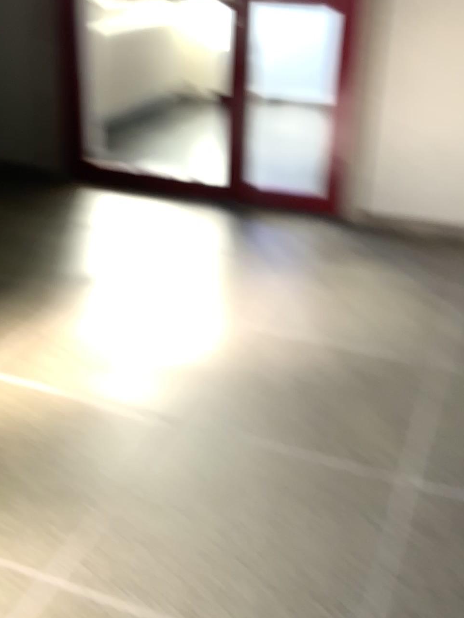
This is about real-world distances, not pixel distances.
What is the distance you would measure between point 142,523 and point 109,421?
1.53ft

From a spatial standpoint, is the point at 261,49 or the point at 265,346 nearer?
the point at 265,346

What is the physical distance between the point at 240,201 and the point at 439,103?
1.16 m

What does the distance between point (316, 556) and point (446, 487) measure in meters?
0.47

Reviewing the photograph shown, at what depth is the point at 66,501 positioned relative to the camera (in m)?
2.02

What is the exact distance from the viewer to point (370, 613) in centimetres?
173

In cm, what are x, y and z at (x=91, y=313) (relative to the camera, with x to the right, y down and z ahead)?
(-54, 2, 300)

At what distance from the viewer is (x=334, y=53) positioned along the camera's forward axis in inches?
146

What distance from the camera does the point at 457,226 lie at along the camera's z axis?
12.5 ft

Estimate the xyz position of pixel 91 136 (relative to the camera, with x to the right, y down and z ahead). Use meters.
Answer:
(-0.85, -1.05, 4.65)

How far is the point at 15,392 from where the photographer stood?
2471 mm

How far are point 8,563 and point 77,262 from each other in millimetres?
1830

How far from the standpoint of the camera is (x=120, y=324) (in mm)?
2928

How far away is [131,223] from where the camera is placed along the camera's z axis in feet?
12.9

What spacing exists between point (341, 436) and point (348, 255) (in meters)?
1.47

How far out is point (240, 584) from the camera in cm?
179

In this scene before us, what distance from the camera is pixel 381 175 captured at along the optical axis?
3.86 metres

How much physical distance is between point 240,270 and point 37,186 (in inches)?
62.6

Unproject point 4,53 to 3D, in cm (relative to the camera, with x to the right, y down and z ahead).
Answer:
(-131, -148, 439)
